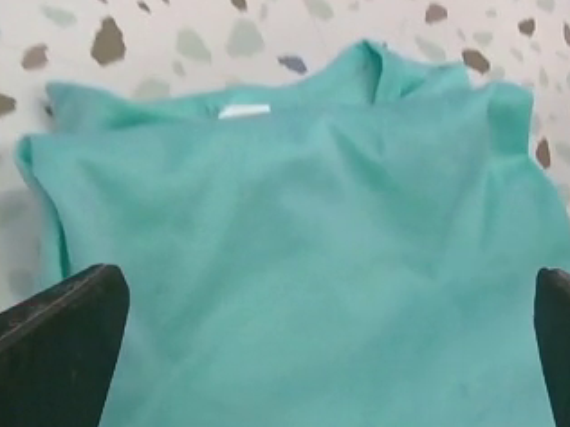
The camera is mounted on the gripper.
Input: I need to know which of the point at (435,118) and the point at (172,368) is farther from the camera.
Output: The point at (435,118).
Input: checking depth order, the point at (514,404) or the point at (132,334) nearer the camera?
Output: The point at (132,334).
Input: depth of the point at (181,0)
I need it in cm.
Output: 34.4 centimetres.
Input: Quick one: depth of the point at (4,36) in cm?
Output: 30.4 centimetres.
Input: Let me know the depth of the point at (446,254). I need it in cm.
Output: 33.5 centimetres.
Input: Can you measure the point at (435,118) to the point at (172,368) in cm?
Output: 16.7 centimetres.
